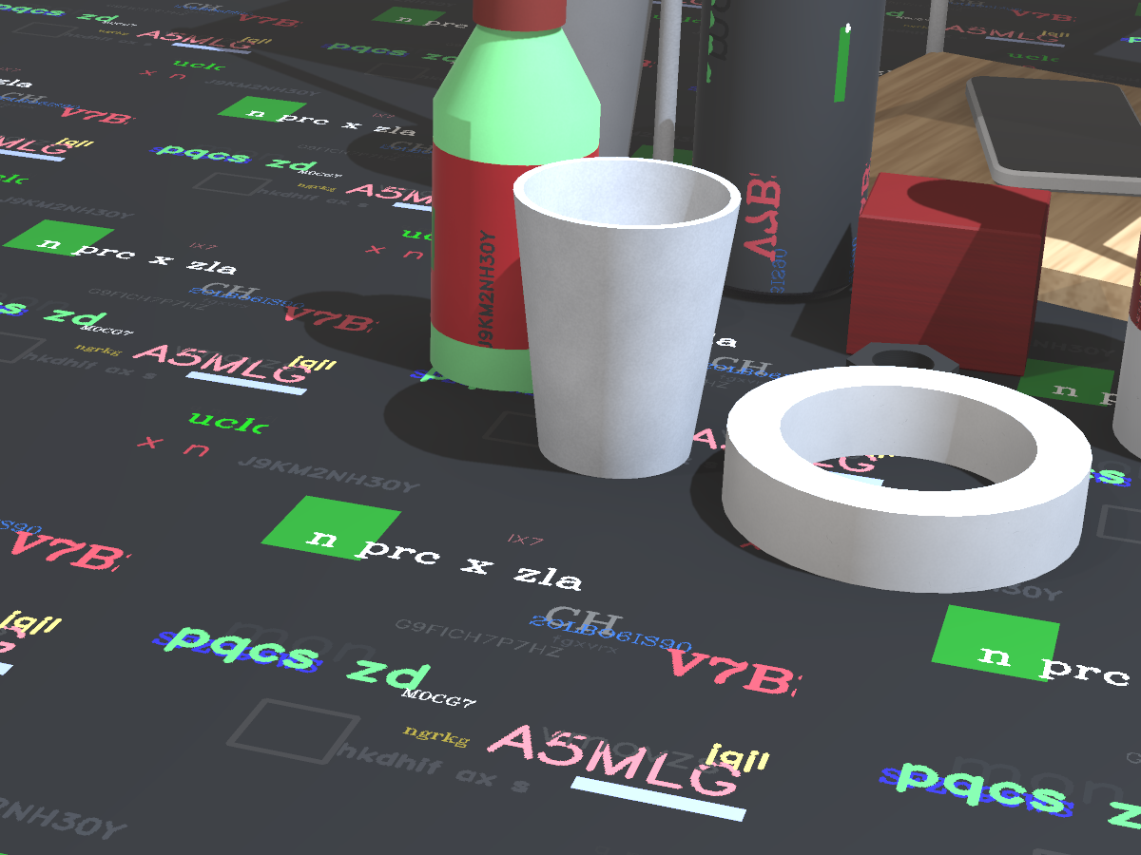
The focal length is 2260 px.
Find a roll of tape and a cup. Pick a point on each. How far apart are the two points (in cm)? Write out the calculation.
Roll of tape: pixel (902, 522), depth ≈ 62.2 cm
Cup: pixel (621, 306), depth ≈ 66.0 cm
Difference across the image ≈ 9.8 cm
Depth difference = 66.0 − 62.2 = 3.8 cm
Straight-line distance = √(difference across the image² + depth difference²) = √(9.8² + 3.8²) = 10.5 cm
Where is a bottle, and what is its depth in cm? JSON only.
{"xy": [478, 158], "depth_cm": 71.9}
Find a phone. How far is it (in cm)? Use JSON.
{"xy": [1057, 135], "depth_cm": 97.1}
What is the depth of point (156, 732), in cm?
55.0
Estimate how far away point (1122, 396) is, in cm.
72.8
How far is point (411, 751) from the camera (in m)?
0.55
